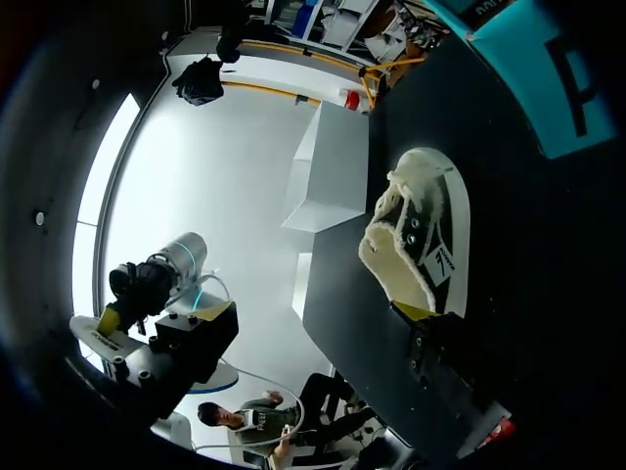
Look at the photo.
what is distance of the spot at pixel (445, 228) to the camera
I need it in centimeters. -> 18.4
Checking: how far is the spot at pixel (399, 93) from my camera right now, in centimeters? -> 36.0
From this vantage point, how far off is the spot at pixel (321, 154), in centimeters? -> 43.7
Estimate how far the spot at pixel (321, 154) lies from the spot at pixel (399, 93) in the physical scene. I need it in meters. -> 0.240
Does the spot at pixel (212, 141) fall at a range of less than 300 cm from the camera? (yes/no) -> yes
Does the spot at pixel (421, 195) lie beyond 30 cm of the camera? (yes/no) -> no
